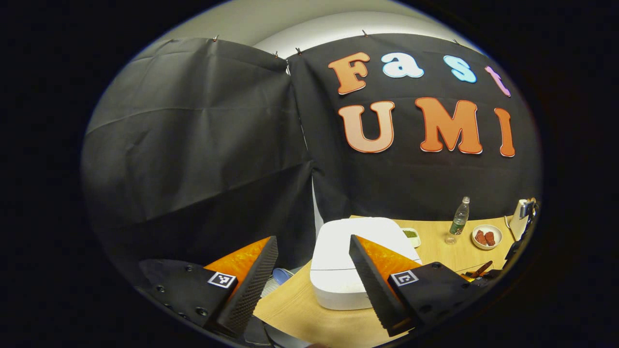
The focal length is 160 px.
Query: Depth-wise, which is further back, the surface at (287, 241) or the surface at (327, 199)? Answer in JSON.
Result: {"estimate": "surface at (327, 199)"}
Query: Depth-wise, which is further back, the surface at (415, 238) or the surface at (427, 215)? Answer in JSON.
Result: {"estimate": "surface at (427, 215)"}
Query: Depth-wise, which is further back, the surface at (272, 190) or the surface at (192, 161)? Answer in JSON.
Result: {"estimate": "surface at (272, 190)"}
